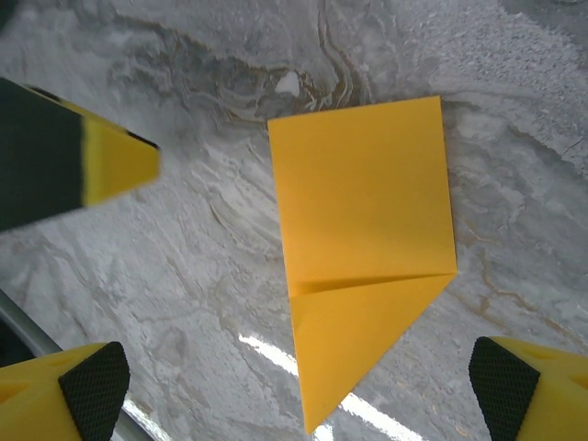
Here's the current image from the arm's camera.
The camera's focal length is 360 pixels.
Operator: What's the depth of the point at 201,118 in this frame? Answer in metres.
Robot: 0.300
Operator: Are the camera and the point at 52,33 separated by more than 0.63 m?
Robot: no
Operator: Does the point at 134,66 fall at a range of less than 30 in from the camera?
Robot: yes
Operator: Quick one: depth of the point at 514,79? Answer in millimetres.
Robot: 194
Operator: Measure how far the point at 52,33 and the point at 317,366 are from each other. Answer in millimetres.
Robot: 498
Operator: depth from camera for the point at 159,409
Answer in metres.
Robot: 0.280
